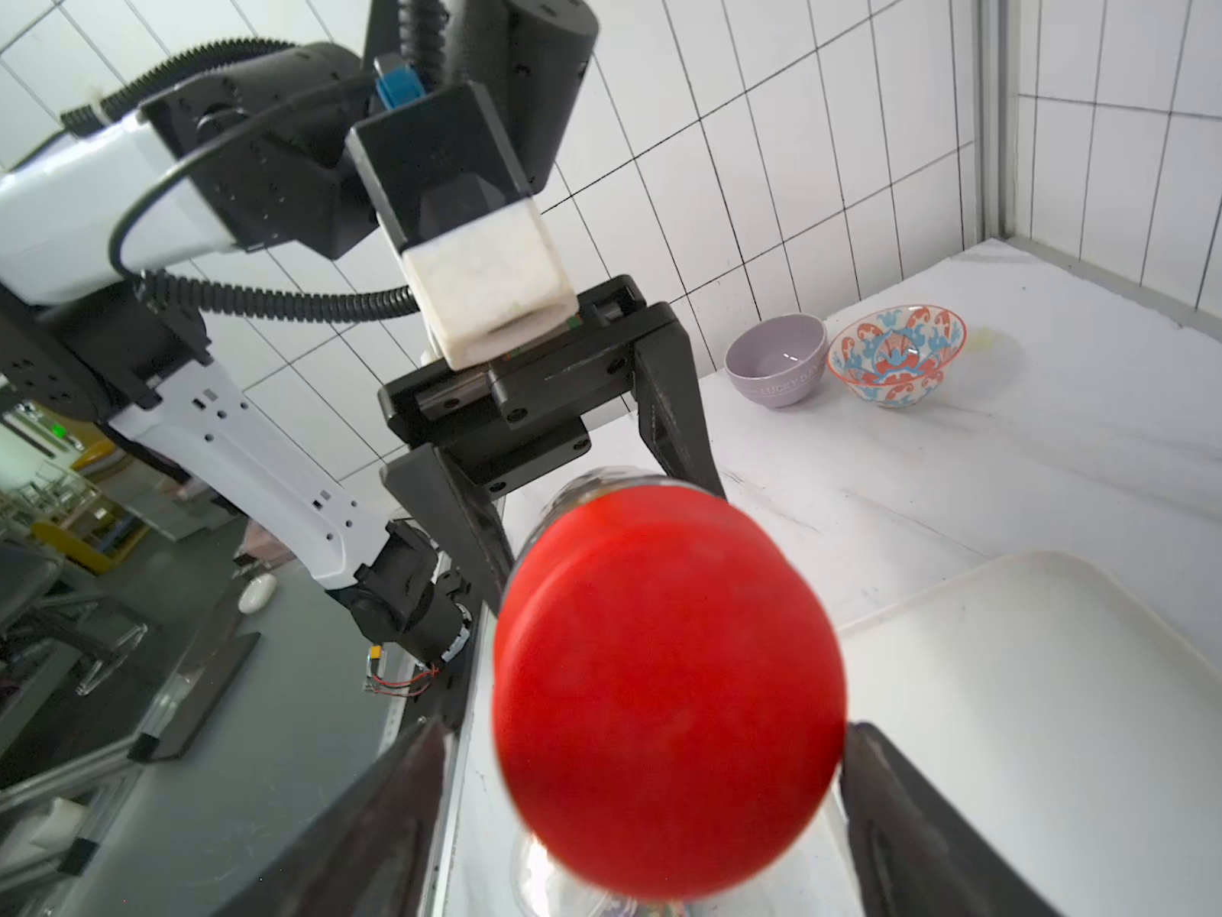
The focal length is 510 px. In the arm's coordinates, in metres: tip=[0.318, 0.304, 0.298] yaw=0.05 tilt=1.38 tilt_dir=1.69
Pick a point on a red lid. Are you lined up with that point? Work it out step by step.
Red lid: at (668, 682)
Where the gripper would land if it went straight down: (641, 751)
Gap right in the picture ≈ 0.012 m
Gap up in the picture ≈ 0.000 m
Picture right, in the arm's axes = (cos(yaw), sin(yaw)) = (cos(0.05), sin(0.05)) = (0.999, 0.050)
Picture up, in the arm's axes = (-sin(yaw), cos(yaw)) = (-0.050, 0.999)
Move = gap right × picture right + gap up × picture up = 0.012 × (0.999, 0.050) + 0.000 × (-0.050, 0.999) = (0.012, 0.001) m
Goal = tip + move = (0.318, 0.304) + (0.012, 0.001) = (0.330, 0.305) m
Distance to move = √(0.012² + 0.001²) = 0.012 m
Lined up (within 0.02 m)? 0.012 < 0.02, so yes
